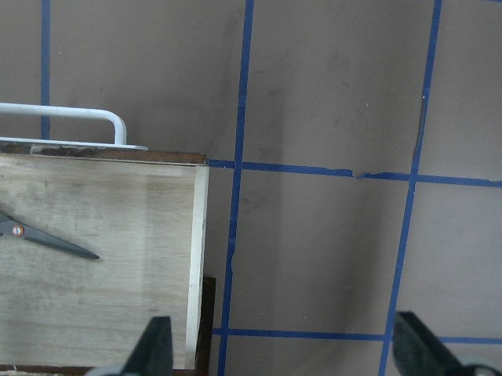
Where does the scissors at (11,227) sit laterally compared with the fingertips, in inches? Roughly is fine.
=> The left-right offset of the scissors at (11,227) with respect to the end effector is 10 inches to the left.
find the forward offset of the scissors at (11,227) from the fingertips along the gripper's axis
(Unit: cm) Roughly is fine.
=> For the fingertips to be even with the scissors at (11,227), the arm must advance 18 centimeters.
